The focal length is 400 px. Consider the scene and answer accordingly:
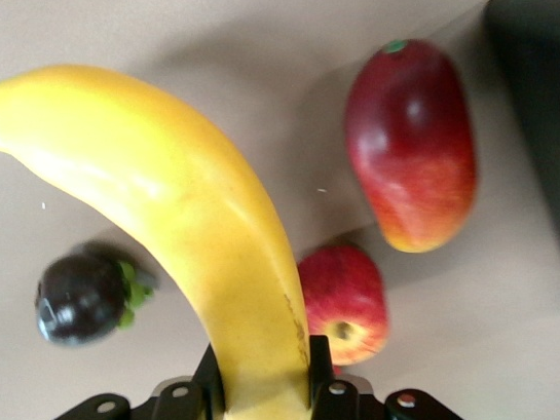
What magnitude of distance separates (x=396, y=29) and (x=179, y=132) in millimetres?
159

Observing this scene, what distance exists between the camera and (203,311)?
0.368ft

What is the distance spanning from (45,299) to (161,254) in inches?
7.69

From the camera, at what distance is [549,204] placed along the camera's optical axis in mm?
255

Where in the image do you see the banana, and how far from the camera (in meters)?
(189, 214), 0.099 meters

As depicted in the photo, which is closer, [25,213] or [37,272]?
[25,213]

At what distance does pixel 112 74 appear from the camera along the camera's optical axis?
10.3cm

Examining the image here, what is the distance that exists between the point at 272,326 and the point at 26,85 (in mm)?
89

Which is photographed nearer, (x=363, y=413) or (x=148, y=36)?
(x=363, y=413)

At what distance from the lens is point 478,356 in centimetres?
34.4

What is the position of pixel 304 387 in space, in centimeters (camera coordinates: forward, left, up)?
(12.9, -0.8, -5.8)

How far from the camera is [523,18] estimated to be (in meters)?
0.16

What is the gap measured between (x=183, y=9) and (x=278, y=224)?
151 mm

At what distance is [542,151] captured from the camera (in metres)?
0.21

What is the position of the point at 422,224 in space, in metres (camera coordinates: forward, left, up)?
(0.210, -0.076, -0.008)

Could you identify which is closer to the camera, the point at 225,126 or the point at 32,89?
the point at 32,89

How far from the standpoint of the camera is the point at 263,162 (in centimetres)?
25.1

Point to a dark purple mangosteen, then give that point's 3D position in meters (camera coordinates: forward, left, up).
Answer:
[82,295], at (0.258, 0.126, -0.054)

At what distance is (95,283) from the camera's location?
26.3cm
